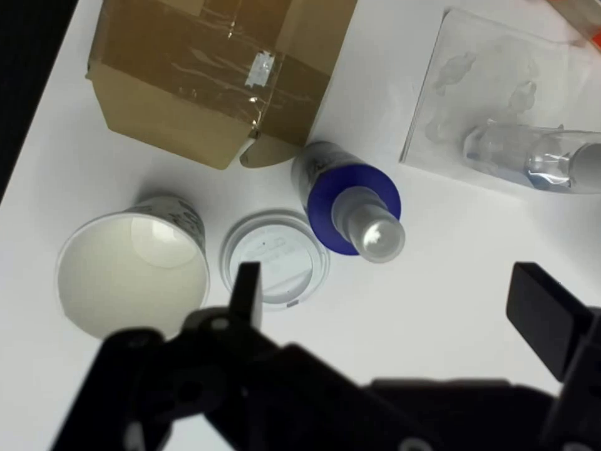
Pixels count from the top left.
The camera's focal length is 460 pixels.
1. At which pixel can you see the paper cup, and how far away, in meters?
134,275, 0.34 m
